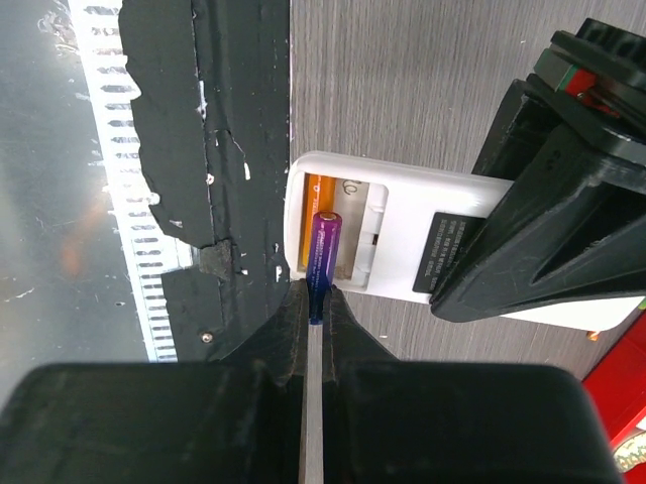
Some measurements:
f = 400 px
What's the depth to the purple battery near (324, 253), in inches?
Estimated at 5.1 in.
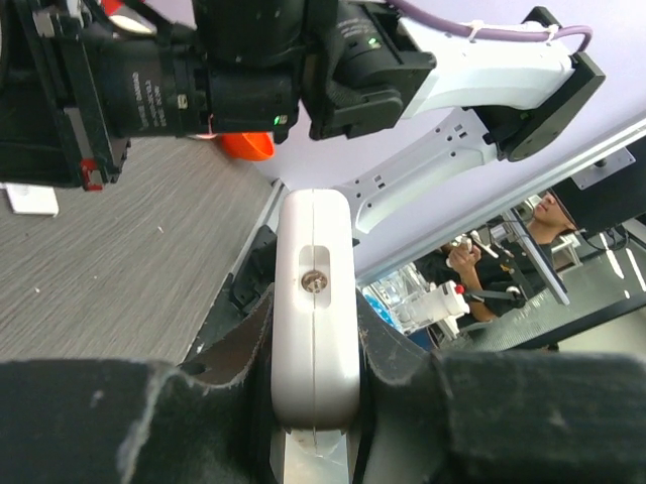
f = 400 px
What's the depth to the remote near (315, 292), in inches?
Estimated at 3.1 in.
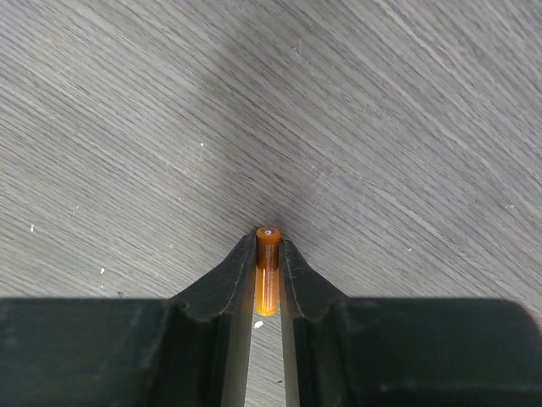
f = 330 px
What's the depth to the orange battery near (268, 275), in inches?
Estimated at 5.7 in.
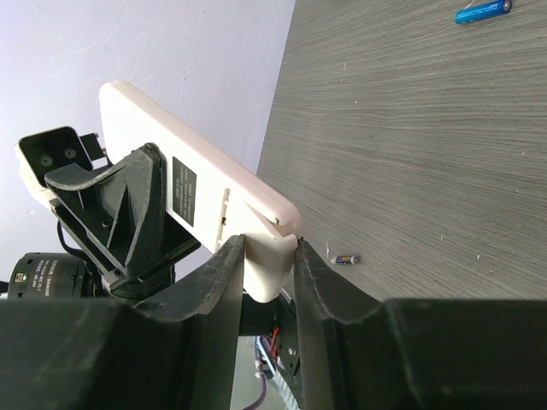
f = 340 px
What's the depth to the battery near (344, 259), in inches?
Estimated at 14.8 in.
